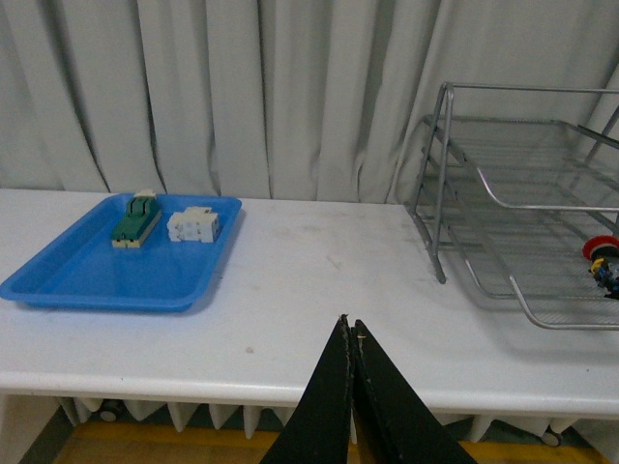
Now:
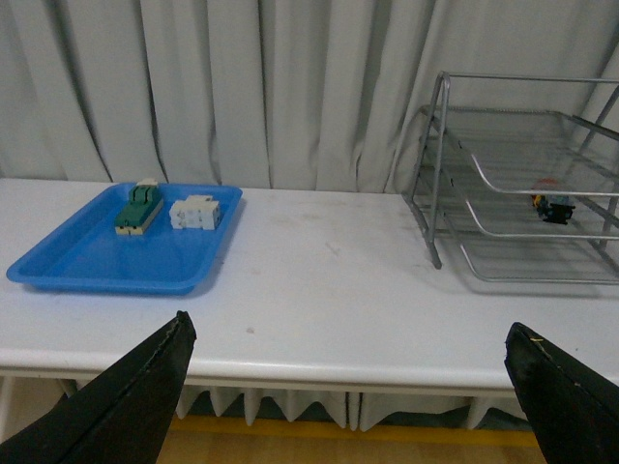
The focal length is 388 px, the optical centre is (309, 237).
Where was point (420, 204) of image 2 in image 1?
[423, 215]
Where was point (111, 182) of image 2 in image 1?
[109, 192]
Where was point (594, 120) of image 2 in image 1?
[600, 130]
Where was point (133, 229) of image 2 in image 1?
[130, 242]
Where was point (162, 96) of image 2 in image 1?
[161, 106]
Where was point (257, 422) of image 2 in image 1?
[257, 435]
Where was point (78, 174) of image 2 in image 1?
[75, 184]
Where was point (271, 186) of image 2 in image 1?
[271, 196]
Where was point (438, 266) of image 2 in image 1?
[442, 280]
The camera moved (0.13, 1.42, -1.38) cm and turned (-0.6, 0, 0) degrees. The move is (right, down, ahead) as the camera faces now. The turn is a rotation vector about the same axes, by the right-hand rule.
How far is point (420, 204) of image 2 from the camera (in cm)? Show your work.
Match in image 1: (423, 215)
Lens distortion: small
Without the rotation = (423, 215) rotated by (0.6, 0, 0) degrees = (423, 211)
Parallax in y = 211 − 204 = 7 px, too small to triangulate
Depth by eye ≈ 74.6 cm
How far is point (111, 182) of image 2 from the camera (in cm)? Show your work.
Match in image 1: (109, 192)
Lens distortion: small
Without the rotation = (109, 192) rotated by (0.6, 0, 0) degrees = (109, 188)
Parallax in y = 188 − 182 = 6 px, too small to triangulate
Depth by eye ≈ 80.3 cm
